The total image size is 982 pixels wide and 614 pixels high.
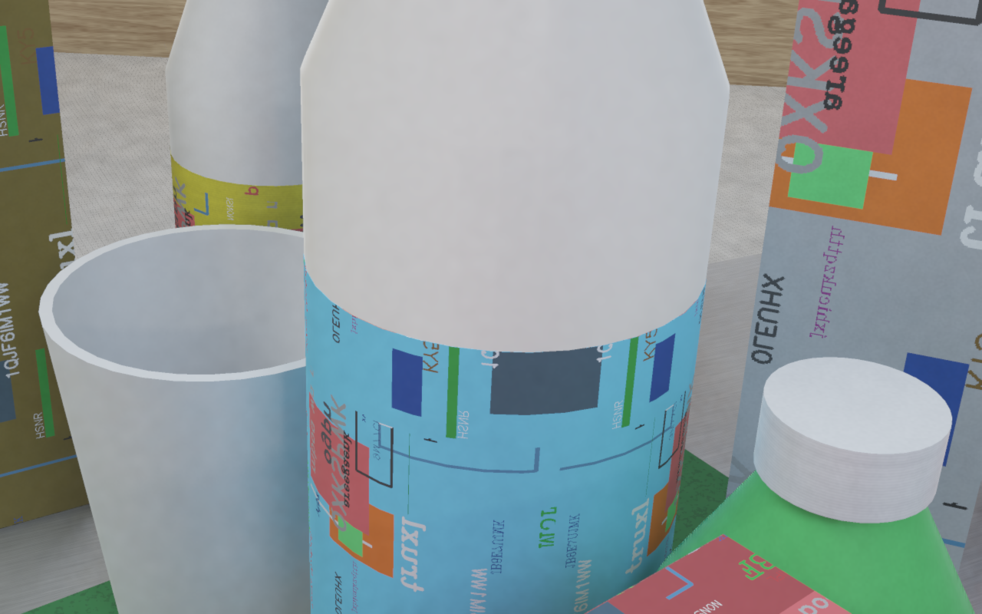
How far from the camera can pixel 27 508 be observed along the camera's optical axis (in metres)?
0.428

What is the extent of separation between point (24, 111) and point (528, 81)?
0.209m

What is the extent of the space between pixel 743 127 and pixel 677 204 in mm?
2781

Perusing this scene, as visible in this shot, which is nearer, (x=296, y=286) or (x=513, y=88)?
(x=513, y=88)

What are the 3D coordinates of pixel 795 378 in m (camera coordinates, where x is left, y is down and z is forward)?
(-0.051, 0.012, 0.233)

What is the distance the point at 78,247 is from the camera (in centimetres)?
229.0

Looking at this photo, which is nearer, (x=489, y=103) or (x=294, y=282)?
(x=489, y=103)

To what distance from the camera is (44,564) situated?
0.412 meters

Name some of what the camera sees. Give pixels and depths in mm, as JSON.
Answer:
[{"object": "cup", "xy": [190, 441], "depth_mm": 315}]

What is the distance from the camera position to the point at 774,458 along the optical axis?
8.83 inches

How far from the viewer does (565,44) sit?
214 millimetres

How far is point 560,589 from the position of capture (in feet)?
0.842

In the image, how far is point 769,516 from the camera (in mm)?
229

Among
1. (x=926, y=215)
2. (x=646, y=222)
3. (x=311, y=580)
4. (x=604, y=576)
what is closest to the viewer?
(x=646, y=222)

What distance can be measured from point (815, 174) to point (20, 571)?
255mm

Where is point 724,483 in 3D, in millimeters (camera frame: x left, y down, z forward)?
(-78, 59, 465)

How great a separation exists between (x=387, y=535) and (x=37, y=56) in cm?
18.9

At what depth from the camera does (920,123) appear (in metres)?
0.305
